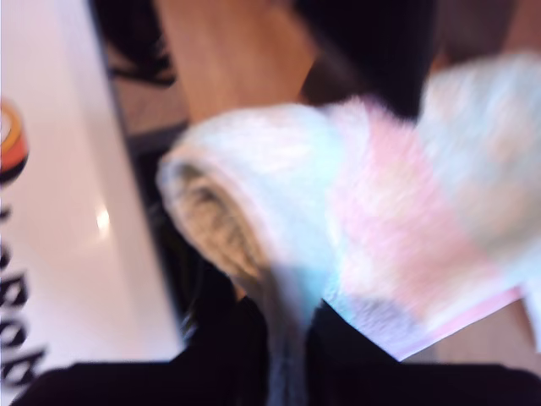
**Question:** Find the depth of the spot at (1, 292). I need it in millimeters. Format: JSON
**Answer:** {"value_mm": 176}

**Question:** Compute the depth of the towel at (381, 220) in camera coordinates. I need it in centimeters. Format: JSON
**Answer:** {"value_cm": 18.6}

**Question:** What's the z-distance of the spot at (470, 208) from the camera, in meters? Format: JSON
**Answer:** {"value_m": 0.193}

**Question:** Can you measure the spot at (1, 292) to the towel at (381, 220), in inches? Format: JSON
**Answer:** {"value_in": 7.1}

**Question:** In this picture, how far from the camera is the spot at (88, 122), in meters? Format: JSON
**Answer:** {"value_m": 0.193}

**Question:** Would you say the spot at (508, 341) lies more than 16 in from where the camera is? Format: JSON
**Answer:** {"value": false}

